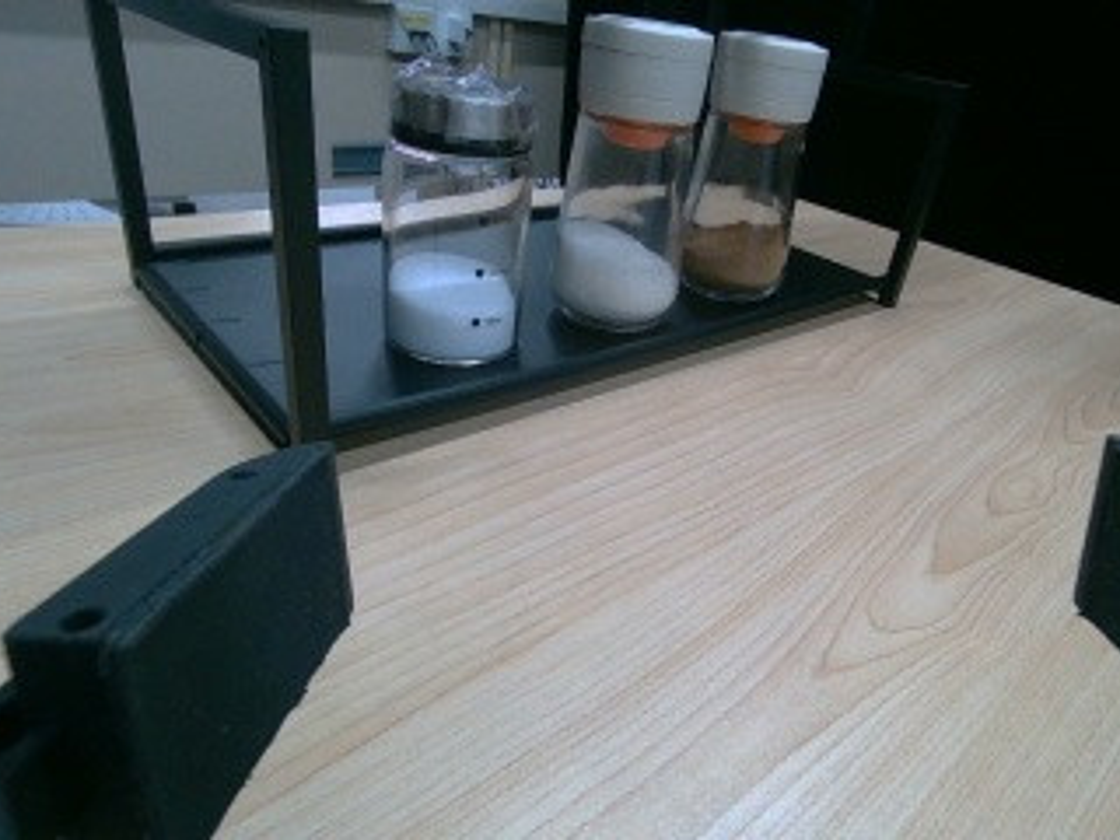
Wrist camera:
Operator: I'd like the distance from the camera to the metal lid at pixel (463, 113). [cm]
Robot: 29.4cm or so.
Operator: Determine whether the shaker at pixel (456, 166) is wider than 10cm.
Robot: no
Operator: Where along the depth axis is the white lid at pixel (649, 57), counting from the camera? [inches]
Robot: Estimated at 13.3in.
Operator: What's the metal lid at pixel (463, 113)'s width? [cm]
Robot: Looks like 3.2cm.
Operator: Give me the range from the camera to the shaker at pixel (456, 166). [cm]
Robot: 30.4cm.
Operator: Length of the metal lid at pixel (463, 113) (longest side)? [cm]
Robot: I'd say 5.4cm.
